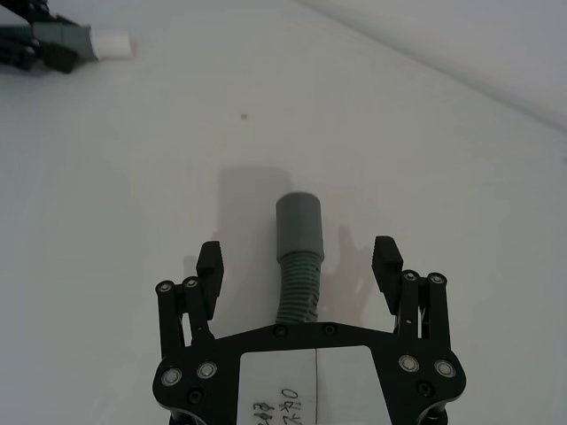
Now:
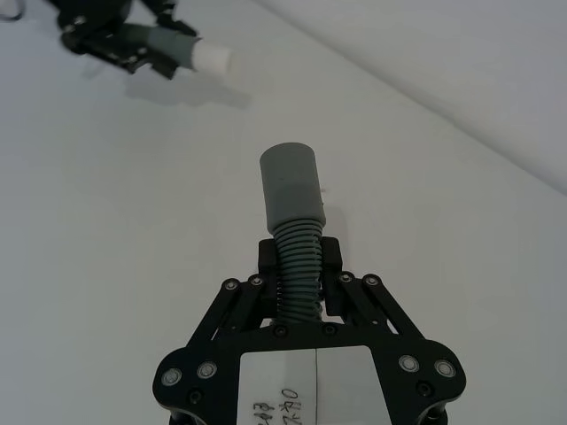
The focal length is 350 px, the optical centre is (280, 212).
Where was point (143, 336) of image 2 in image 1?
[86, 297]
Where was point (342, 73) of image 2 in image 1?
[280, 14]
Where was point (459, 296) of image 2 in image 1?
[408, 225]
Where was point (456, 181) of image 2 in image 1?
[399, 119]
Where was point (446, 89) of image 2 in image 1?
[385, 32]
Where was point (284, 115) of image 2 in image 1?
[222, 58]
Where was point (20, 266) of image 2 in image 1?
out of view
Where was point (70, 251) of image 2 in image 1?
out of view
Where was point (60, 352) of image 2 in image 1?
out of view
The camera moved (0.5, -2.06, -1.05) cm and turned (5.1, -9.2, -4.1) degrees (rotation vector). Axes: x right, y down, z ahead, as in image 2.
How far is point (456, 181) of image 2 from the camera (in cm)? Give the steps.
Same point in image 1: (399, 119)
Lens distortion: small
Without the rotation = (399, 119) rotated by (-5.1, 9.2, 4.1) degrees = (469, 157)
Disparity in y = 157 − 181 = -24 px
Pixels from centre = 157 − 212 = -55 px
Depth = (focal length × move down − pixels from centre × move ahead) / disparity = (350 × (-2.06) − (-55) × (-1.05)) / (-24) = (-721 − 57.75) / (-24) = -778.75 / (-24) = 32.4 cm
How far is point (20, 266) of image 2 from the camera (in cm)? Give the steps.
Same point in image 1: out of view, so can't triangulate
Estimated depth ≈ 28.0 cm
